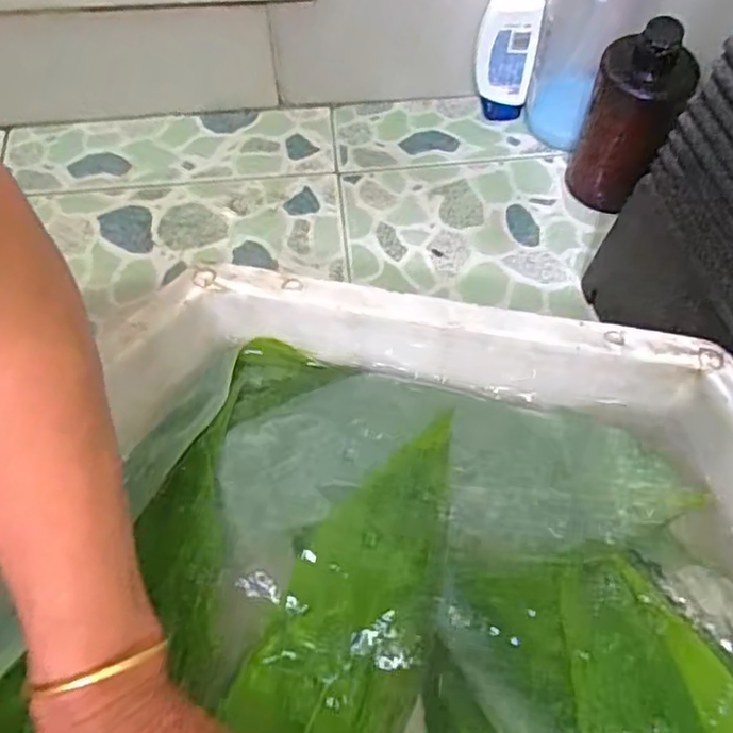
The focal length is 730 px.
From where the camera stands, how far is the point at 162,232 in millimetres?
622

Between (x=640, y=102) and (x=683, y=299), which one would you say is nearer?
(x=683, y=299)

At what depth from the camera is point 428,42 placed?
62.6cm

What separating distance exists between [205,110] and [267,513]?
41.9cm

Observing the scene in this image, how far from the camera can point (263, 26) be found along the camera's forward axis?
61.0 centimetres

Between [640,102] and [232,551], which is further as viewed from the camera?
[640,102]

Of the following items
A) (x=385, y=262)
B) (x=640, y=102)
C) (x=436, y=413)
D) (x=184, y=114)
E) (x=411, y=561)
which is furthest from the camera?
(x=184, y=114)

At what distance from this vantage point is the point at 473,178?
0.647 m

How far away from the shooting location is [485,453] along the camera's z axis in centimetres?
45.5

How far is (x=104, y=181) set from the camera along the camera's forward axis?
25.23 inches

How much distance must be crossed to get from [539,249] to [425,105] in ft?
0.640

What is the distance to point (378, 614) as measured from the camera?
409 millimetres

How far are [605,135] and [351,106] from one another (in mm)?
243

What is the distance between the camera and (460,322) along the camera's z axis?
434 millimetres

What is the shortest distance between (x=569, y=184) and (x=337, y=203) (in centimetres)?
21.1

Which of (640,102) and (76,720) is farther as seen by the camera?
(640,102)

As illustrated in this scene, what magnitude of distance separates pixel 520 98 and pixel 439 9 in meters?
0.113

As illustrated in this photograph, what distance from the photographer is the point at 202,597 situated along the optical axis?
0.410 metres

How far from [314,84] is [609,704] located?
0.547 metres

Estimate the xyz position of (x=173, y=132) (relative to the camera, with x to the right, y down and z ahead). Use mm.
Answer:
(-181, -220, 671)

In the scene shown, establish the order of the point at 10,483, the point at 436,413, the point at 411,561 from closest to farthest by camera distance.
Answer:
the point at 10,483, the point at 411,561, the point at 436,413

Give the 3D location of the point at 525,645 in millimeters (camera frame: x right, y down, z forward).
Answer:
(86, 149, 406)

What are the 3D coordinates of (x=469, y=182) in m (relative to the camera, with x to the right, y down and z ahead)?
(0.094, -0.167, 0.644)
